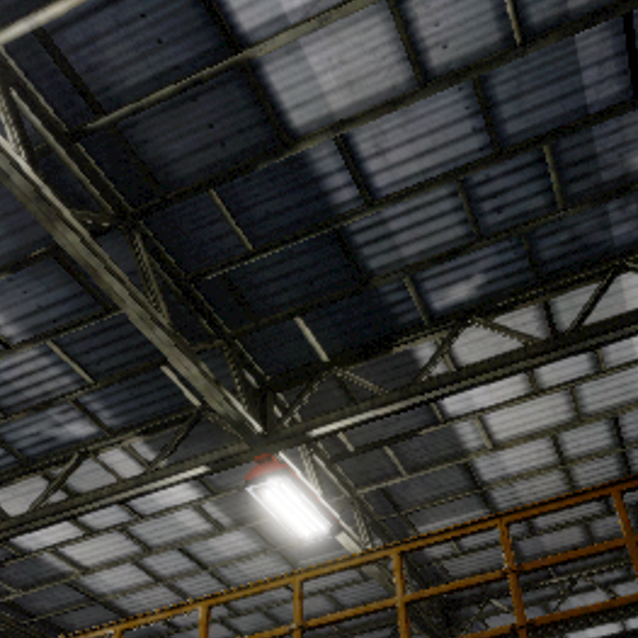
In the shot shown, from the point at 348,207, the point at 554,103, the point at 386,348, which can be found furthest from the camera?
the point at 386,348

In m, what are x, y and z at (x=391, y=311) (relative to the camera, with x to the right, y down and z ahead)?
(0.94, -0.02, 9.80)

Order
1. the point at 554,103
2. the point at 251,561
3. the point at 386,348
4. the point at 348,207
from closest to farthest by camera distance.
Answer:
1. the point at 554,103
2. the point at 348,207
3. the point at 386,348
4. the point at 251,561

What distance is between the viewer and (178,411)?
1093 centimetres

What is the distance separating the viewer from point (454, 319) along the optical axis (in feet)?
32.0

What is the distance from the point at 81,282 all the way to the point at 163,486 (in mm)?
2721

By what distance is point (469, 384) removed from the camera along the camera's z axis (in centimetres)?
898

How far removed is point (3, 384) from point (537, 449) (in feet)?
24.9

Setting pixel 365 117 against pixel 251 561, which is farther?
pixel 251 561

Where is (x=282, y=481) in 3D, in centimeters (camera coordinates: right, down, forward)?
(-43, 207, 960)

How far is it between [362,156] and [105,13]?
8.36 feet

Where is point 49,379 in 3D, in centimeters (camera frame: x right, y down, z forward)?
(-340, 89, 1051)

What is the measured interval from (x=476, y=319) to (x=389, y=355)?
4.35 ft

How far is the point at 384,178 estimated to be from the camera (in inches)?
338

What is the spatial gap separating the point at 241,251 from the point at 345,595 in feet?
27.8

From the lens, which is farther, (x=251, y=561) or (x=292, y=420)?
(x=251, y=561)

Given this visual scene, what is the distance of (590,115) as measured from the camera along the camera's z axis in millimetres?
8088

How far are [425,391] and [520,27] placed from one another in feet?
12.5

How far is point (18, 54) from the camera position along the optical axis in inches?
307

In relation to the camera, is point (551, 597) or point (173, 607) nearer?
point (173, 607)

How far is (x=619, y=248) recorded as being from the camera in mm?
9187

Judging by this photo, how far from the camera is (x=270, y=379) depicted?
34.5ft

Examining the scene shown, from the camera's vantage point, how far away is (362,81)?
7.91 metres
